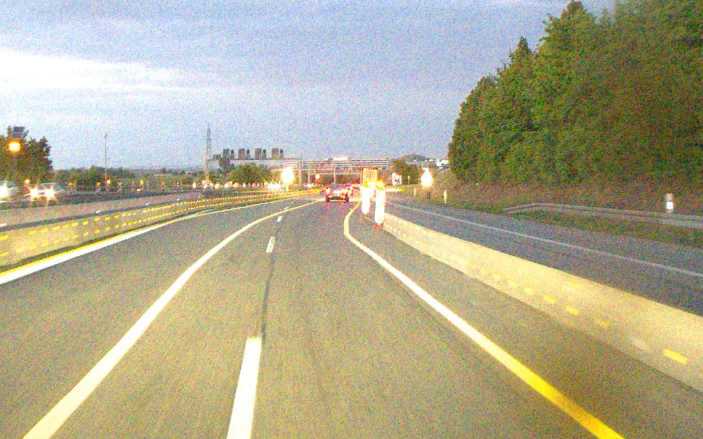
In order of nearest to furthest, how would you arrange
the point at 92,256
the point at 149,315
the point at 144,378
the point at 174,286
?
the point at 144,378 < the point at 149,315 < the point at 174,286 < the point at 92,256

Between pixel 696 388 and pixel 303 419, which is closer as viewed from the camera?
pixel 303 419

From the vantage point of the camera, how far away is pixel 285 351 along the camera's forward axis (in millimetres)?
9759

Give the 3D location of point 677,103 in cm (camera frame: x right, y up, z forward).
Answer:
(1307, 446, 4375)

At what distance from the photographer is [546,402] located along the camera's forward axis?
7686 mm

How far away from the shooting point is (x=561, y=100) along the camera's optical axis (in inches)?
2526

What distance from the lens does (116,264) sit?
19144 millimetres

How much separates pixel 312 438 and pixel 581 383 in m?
2.75

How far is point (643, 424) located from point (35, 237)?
15317 millimetres

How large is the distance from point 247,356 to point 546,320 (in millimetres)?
4278

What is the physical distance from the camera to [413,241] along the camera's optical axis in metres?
26.3

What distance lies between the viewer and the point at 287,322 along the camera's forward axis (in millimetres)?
11748

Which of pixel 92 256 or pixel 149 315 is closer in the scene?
pixel 149 315

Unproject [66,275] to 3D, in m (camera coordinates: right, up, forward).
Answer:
(-4.49, -0.84, 16.78)

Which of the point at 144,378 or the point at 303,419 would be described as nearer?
the point at 303,419

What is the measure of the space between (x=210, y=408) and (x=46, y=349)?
2.78 metres

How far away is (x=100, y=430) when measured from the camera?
259 inches

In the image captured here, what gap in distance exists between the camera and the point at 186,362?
905 cm

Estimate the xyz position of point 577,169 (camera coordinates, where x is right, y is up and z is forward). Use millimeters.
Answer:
(12539, 2664, 60470)

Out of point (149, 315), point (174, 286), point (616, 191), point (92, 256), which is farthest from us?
point (616, 191)

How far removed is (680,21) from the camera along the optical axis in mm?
45283

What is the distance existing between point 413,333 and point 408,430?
4273 mm

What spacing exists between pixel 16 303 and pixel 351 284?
17.4ft
